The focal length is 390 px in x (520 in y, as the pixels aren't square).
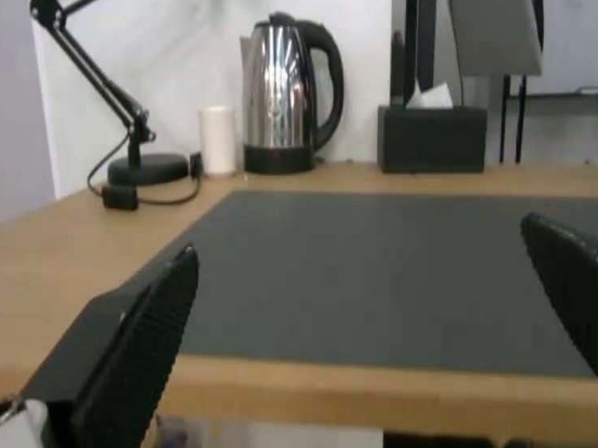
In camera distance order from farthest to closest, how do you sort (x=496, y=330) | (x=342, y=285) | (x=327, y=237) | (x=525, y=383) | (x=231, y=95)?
(x=231, y=95) → (x=327, y=237) → (x=342, y=285) → (x=496, y=330) → (x=525, y=383)

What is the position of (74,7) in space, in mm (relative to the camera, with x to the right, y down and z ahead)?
(-379, -275, 675)

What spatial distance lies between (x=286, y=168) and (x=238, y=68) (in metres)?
0.247

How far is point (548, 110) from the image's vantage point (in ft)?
8.205

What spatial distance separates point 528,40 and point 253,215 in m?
1.576

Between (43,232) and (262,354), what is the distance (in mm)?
377

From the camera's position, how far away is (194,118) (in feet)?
3.043

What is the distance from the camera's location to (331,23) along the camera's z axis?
82.7cm

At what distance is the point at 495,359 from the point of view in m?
0.240

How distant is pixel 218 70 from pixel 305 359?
74.6 centimetres

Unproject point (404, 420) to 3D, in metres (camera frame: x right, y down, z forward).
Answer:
(0.061, 0.084, 0.221)

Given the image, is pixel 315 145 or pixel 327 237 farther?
pixel 315 145

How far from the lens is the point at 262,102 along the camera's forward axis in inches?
29.12

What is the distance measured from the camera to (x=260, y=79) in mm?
736

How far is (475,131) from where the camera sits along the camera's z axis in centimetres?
72.8

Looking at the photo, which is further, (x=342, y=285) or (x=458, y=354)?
(x=342, y=285)

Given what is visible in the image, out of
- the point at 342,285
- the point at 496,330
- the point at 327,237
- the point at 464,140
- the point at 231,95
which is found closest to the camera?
the point at 496,330

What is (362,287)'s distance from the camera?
1.099 feet

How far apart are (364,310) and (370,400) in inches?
3.25

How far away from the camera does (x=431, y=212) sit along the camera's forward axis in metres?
0.521

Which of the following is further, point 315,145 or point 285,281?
point 315,145

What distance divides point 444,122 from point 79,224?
0.616 metres

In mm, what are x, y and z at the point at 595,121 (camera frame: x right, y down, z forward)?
(1967, -507, 2427)
